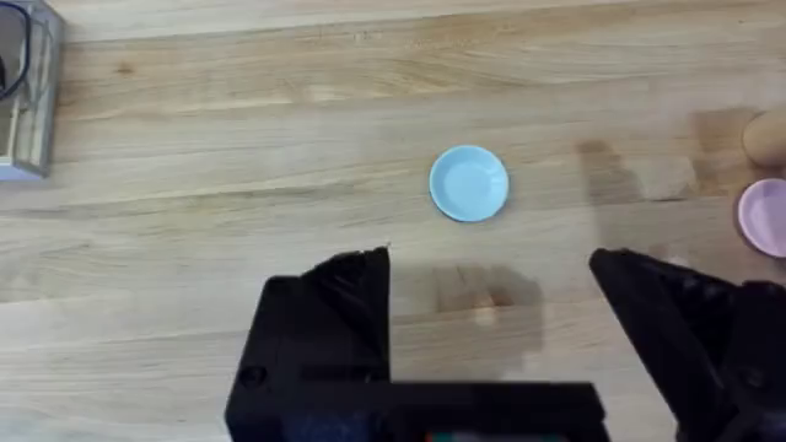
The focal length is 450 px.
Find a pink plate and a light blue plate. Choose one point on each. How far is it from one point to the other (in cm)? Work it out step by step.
Pink plate: at (763, 201), depth ≈ 45.3 cm
Light blue plate: at (468, 178), depth ≈ 45.9 cm
Offset across the image ≈ 29.9 cm
Depth offset = 45.9 − 45.3 = 0.6 cm
Total distance = √(offset across the image² + depth offset²) = √(29.9² + 0.6²) = 29.9 cm
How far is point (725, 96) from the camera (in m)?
0.48
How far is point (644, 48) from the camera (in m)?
0.49
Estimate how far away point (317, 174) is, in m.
0.46
